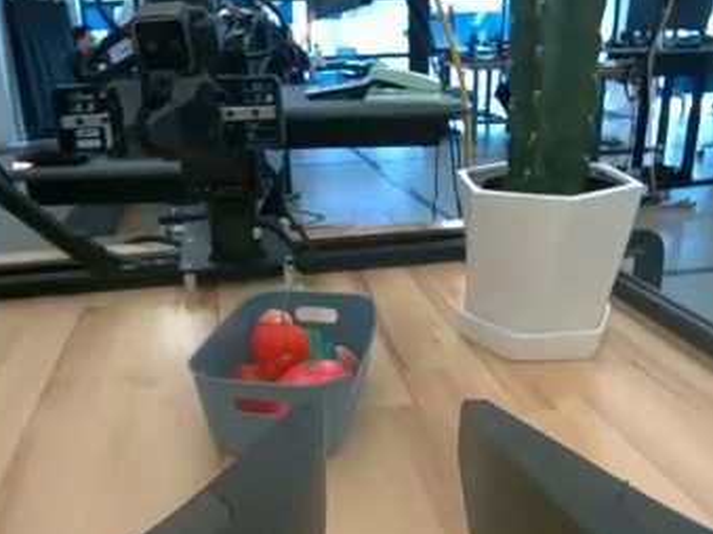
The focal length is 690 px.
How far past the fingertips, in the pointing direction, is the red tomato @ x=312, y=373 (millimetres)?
Roughly 294 millimetres.

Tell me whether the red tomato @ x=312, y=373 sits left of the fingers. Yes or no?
yes

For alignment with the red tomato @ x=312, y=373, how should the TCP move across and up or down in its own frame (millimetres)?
Left: 27 millimetres, then down: 136 millimetres.

